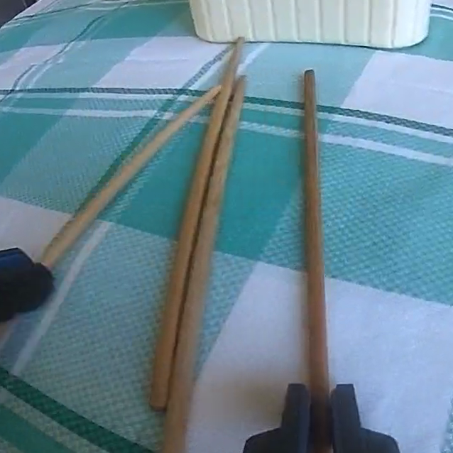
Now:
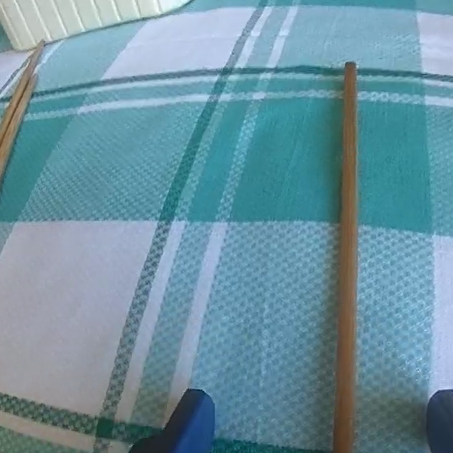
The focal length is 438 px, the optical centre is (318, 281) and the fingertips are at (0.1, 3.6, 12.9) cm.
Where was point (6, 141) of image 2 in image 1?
[223, 149]
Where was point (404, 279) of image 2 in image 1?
out of view
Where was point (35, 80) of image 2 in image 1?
[243, 82]
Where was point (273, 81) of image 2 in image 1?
out of view
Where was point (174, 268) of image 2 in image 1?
out of view
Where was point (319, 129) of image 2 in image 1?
out of view
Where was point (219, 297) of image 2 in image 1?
out of view
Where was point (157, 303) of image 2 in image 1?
out of view
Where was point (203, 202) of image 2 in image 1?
out of view
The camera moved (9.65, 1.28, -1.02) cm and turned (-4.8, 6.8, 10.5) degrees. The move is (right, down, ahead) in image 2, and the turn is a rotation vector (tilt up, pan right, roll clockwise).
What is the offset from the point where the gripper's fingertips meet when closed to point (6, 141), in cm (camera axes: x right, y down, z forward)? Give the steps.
In image 1: (223, 149)
Lens distortion: too large to triangulate
Estimated depth ≈ 18.5 cm
Right of the camera ≈ -17.0 cm
Down from the camera ≈ -7.6 cm
From the fingertips = (right, down, depth) − fingertips = (-17.0, -7.6, 18.5) − (0.1, 3.6, 12.9) = (-17.1, -11.2, 5.6) cm
If I closed now, would that point be between the fingertips? no
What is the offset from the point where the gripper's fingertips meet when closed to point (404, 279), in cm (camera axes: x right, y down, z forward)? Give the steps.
In image 1: out of view, so can't triangulate
Estimated depth ≈ 14.4 cm
Right of the camera = (x − centre x) × depth / focal length = (404 − 318) × 14.4 / 438 = 2.8 cm
Down from the camera = (y − centre y) × depth / focal length = (279 − 281) × 14.4 / 438 = -0.1 cm
From the fingertips = (right, down, depth) − fingertips = (2.8, -0.1, 14.4) − (0.1, 3.6, 12.9) = (2.7, -3.7, 1.5) cm
If I closed now, would that point be between the fingertips? no
